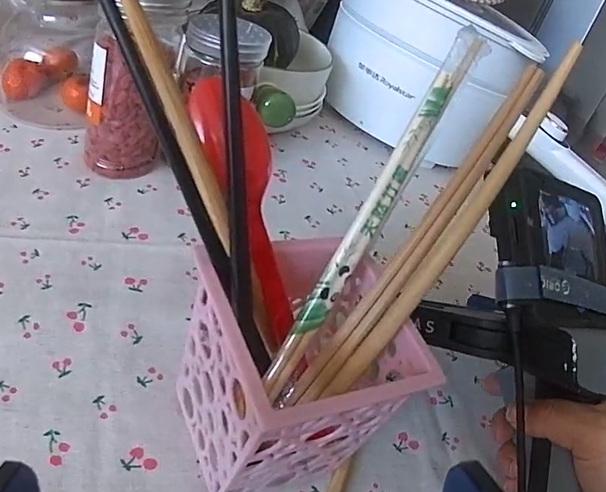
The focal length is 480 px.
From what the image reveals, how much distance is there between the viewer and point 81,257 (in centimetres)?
27.5

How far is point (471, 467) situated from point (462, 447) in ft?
0.642

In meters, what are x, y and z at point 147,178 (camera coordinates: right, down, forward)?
(-0.115, -0.053, 0.348)

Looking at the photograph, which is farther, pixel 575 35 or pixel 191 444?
pixel 575 35

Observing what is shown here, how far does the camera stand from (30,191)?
0.299m

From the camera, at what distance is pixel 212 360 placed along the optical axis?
0.587ft

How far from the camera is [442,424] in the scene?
10.96 inches

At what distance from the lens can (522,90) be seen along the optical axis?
0.568 ft

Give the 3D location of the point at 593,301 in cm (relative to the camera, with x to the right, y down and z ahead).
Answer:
(15.2, 2.2, 21.6)

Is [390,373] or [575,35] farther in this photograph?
[575,35]

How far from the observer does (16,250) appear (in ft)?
0.853

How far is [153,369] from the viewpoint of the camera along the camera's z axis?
24.0cm

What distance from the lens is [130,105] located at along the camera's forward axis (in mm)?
300

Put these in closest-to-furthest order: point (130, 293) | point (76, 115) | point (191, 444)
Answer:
1. point (191, 444)
2. point (130, 293)
3. point (76, 115)

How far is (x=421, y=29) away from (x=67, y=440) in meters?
0.428

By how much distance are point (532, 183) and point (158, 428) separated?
22.7cm

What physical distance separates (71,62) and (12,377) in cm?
26.2

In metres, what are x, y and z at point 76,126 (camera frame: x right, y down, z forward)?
(-0.184, -0.107, 0.364)

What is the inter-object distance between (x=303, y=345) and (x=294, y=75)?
0.900 feet

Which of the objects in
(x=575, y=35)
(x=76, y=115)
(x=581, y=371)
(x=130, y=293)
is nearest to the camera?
(x=581, y=371)

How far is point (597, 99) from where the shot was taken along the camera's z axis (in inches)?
32.64

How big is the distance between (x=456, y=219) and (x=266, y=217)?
208mm

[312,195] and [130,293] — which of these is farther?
[312,195]
